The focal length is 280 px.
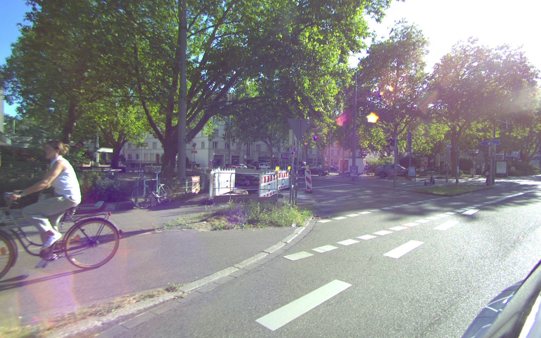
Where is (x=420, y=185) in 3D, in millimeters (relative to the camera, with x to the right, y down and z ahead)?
(10045, 1079, 19249)

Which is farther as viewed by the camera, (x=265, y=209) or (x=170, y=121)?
(x=170, y=121)

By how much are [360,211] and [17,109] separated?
26.7 metres

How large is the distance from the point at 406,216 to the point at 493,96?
32.9 metres

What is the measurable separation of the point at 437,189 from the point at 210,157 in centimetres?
5924

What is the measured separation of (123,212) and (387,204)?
8976mm

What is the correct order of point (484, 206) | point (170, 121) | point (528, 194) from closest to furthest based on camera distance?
point (484, 206)
point (528, 194)
point (170, 121)

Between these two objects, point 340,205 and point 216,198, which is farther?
point 340,205

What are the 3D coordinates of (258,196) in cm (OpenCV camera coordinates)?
(-45, 100, 1086)

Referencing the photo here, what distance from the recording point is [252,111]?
27.5 metres

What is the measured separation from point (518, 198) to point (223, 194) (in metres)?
13.0

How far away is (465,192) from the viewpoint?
1527 cm

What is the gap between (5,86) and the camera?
32247 millimetres

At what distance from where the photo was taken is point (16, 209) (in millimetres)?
3393

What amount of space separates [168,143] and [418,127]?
4024 centimetres

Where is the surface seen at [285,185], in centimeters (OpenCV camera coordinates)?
(84, 94, 1658)

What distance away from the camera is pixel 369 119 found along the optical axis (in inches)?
1526

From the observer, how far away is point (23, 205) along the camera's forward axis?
11.2 feet

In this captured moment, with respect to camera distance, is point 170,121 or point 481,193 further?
point 170,121

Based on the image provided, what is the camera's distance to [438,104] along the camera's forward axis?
3692 centimetres

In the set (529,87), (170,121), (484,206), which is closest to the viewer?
(484,206)

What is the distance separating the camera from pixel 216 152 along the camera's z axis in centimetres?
7071

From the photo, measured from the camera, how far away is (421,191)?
51.2 ft
